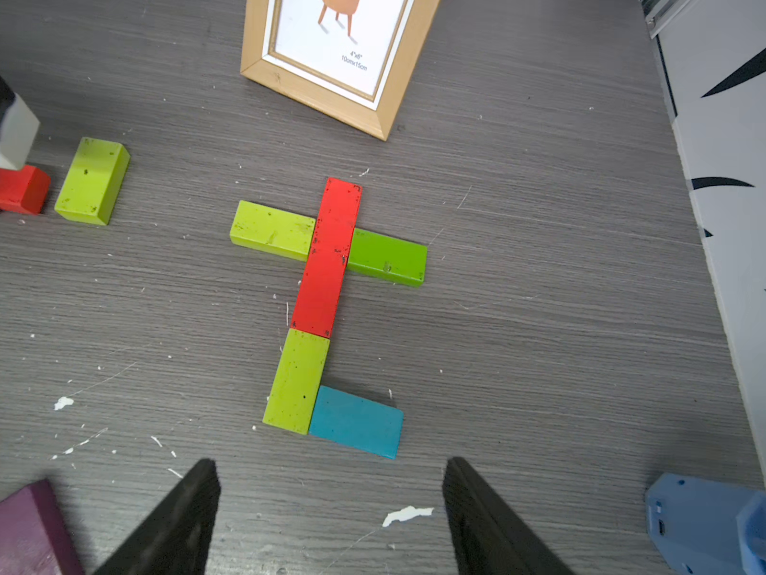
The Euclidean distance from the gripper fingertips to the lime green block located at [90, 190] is 25.6 centimeters.
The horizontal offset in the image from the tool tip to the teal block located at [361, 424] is 1.5 centimeters to the right.
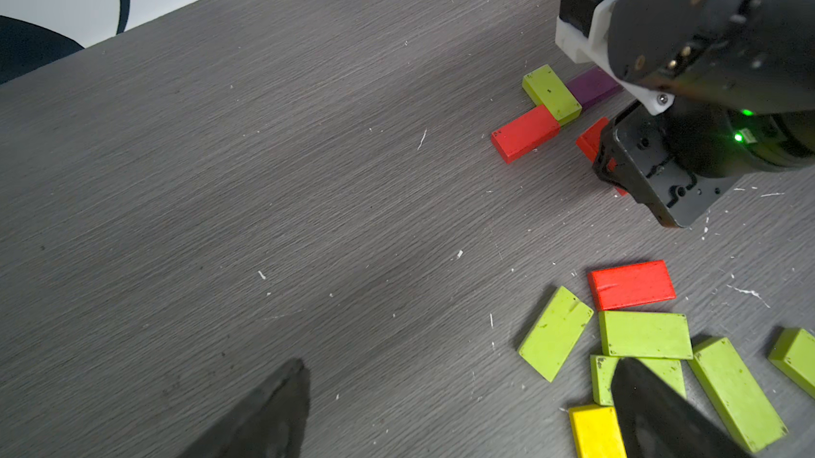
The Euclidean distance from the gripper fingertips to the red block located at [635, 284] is 21.0 centimeters.
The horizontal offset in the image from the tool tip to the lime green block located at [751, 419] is 19.9 centimeters to the right.
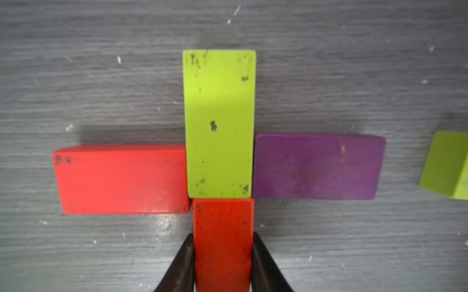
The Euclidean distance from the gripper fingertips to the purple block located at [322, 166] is 6.4 centimeters.
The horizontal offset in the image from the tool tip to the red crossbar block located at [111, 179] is 5.3 centimeters to the left.
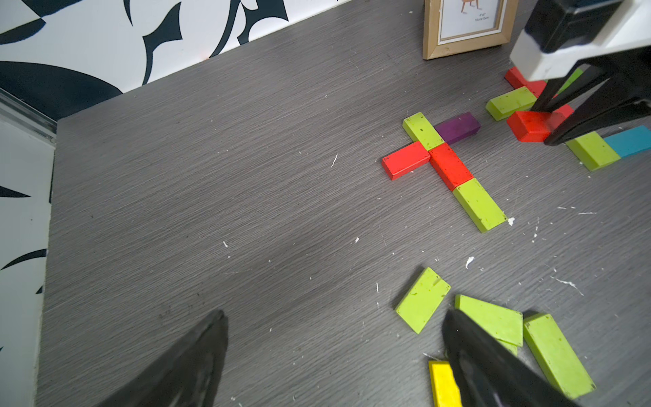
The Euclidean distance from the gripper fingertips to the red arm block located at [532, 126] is 26.0 centimeters.
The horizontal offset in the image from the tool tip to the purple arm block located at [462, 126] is 18.5 centimeters to the right.
